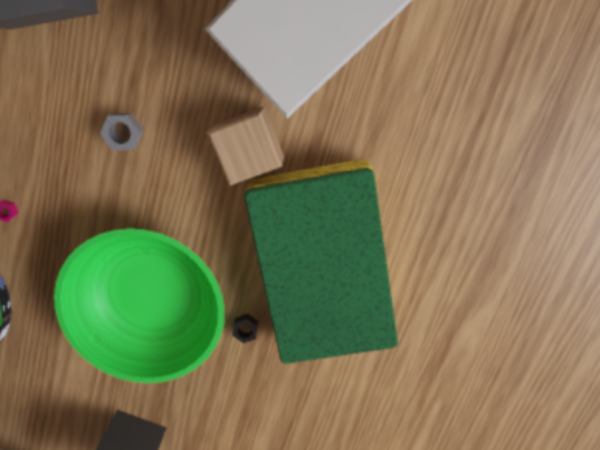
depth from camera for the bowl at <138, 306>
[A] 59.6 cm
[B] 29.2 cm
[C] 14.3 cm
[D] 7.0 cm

[B] 29.2 cm

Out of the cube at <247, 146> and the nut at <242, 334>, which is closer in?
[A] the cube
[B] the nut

[A] the cube

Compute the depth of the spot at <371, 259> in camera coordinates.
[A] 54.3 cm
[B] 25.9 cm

[B] 25.9 cm

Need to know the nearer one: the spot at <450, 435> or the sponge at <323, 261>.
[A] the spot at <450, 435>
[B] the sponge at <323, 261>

[B] the sponge at <323, 261>

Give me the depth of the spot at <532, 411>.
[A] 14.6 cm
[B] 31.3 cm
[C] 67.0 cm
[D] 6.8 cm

[B] 31.3 cm

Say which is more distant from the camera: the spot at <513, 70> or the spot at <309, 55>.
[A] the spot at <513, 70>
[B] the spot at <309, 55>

[A] the spot at <513, 70>

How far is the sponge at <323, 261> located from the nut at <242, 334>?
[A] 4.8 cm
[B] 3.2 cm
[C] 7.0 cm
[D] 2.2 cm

[C] 7.0 cm

